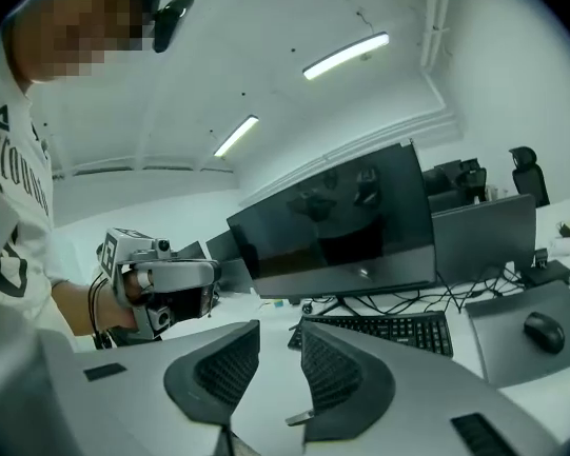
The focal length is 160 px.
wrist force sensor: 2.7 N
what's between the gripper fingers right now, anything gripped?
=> No, nothing is gripped between the fingers.
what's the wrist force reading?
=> The wrist force sensor reads 2.7 N.
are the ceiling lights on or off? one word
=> On
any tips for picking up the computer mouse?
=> Grip it gently by its sides.
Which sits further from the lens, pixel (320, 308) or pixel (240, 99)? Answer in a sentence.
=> Of pixel (240, 99) and pixel (320, 308), the camera is farther from pixel (240, 99).
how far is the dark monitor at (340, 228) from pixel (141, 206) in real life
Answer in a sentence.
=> Taking depth into account, pixel (141, 206) and the dark monitor at (340, 228) are 3.90 m apart.
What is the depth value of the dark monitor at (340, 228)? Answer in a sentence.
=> Seen from the camera, the dark monitor at (340, 228) lies at a depth of 0.41 m.
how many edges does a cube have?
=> 12 edges
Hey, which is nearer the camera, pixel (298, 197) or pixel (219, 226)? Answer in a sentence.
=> For pixel (298, 197) versus pixel (219, 226), closer to the camera is pixel (298, 197).
